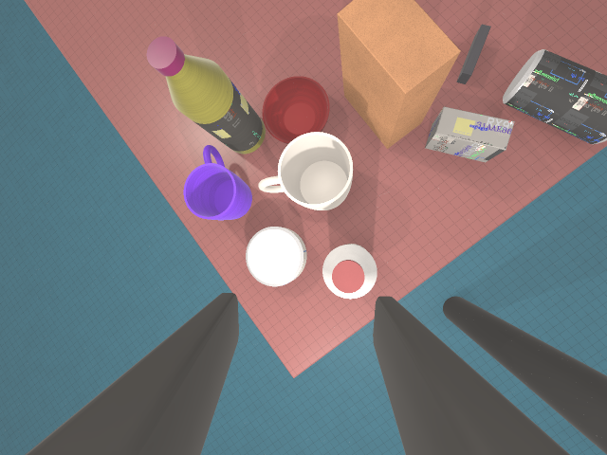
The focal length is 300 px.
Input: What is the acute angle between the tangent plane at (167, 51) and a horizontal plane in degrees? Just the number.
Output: 0
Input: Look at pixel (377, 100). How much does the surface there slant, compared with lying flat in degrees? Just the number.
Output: 90
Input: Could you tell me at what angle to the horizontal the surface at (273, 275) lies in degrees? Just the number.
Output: 0
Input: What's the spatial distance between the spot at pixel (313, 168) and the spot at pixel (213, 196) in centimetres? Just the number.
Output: 16.3
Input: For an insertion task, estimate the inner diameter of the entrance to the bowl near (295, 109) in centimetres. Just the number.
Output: 9.3
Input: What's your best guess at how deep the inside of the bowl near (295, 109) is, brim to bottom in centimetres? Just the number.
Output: 3.1
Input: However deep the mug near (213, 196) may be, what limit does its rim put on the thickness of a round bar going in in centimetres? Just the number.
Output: 6.9
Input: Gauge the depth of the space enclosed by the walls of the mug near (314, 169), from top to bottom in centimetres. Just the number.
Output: 9.5
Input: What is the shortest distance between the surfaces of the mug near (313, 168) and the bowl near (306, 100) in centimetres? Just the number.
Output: 1.8
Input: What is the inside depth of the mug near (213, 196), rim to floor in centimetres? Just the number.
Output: 7.3
